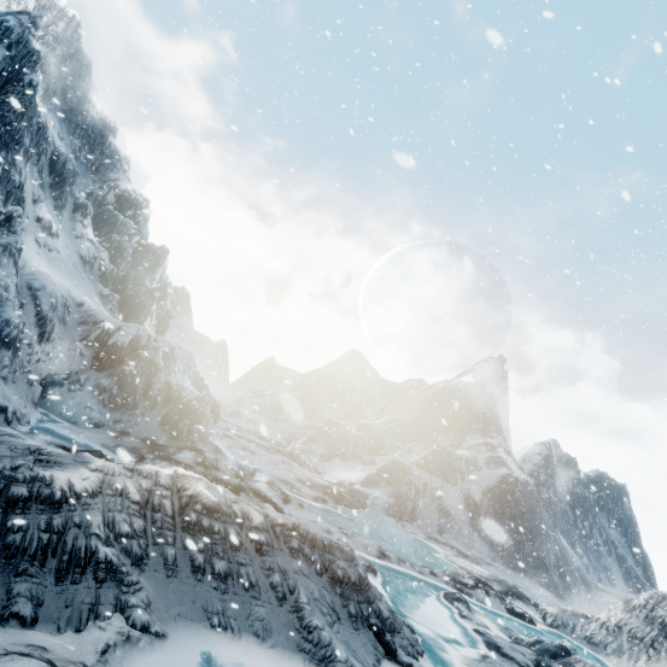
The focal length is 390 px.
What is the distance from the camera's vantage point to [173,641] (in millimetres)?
6056

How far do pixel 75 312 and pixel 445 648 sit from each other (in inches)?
878

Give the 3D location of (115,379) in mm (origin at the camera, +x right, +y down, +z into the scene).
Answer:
(-10929, 2298, 18737)

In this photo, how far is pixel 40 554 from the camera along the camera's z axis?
216 inches

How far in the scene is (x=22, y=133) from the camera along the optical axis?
2243 centimetres

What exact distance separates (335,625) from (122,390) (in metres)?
15.1

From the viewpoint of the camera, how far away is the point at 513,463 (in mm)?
55521

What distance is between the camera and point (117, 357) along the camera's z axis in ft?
63.8

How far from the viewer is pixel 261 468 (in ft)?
87.4

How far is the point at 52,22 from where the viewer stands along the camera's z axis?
105 feet

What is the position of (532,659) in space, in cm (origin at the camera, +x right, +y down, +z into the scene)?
(643, 1059, 1307)

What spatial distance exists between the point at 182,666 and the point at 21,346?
48.7 ft

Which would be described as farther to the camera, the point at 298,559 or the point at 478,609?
the point at 478,609

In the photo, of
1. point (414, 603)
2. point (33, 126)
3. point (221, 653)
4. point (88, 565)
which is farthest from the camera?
point (33, 126)

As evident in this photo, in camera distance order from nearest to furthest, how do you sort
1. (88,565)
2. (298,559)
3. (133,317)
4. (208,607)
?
1. (88,565)
2. (208,607)
3. (298,559)
4. (133,317)

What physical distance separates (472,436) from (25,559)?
208 feet

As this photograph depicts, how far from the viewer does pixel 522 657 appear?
513 inches

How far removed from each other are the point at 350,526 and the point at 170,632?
2091cm

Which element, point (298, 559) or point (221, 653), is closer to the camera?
point (221, 653)

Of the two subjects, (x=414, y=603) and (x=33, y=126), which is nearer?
(x=414, y=603)

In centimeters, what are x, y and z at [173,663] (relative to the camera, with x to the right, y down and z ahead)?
(-241, 495, 572)

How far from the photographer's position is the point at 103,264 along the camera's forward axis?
30.4 meters

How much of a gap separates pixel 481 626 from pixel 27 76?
121 ft
